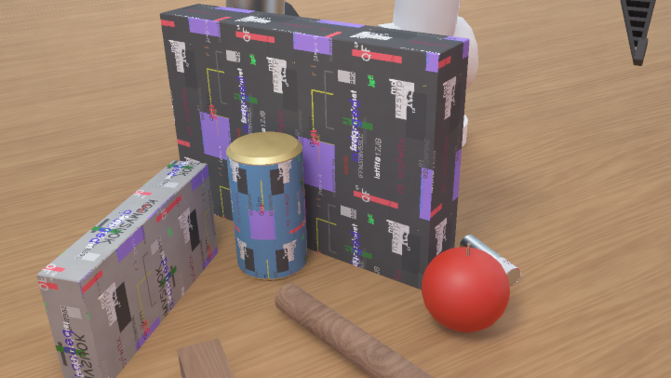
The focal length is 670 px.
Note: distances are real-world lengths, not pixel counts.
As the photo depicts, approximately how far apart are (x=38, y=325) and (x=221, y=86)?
0.27 metres

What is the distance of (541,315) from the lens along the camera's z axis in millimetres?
552

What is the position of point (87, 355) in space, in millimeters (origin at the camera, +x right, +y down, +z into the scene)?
(-177, 118, 468)

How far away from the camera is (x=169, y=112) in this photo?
1.01 metres

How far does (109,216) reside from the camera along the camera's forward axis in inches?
20.35

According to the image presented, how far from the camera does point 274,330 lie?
539 millimetres

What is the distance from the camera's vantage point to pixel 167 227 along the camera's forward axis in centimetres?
54.5

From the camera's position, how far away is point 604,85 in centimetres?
107.9

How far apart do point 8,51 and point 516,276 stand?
119.8 centimetres

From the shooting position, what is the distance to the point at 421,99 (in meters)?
0.51

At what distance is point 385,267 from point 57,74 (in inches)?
34.15

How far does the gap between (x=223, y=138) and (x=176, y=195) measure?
0.403ft

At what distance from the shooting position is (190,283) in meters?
0.59

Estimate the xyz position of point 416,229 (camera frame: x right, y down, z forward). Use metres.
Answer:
(0.068, 0.034, 0.563)

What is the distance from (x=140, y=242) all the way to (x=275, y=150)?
136 mm

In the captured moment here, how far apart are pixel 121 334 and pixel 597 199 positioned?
20.18 inches

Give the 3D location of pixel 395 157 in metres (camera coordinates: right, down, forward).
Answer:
(0.049, -0.025, 0.547)

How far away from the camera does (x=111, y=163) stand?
84.5 cm
